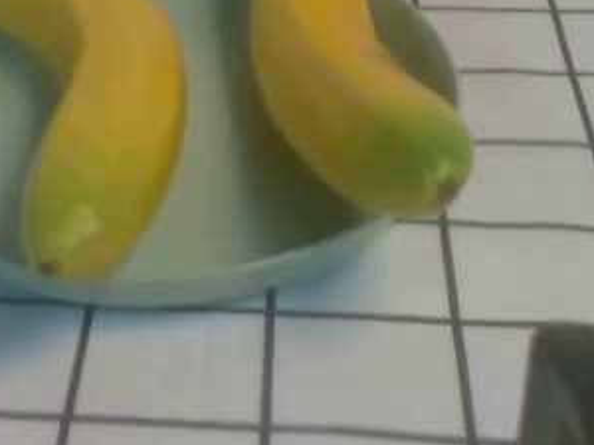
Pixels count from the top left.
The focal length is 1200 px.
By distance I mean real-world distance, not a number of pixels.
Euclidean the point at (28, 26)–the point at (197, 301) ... 0.13 m
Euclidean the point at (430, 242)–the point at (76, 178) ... 0.12 m
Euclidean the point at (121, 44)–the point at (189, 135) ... 0.05 m
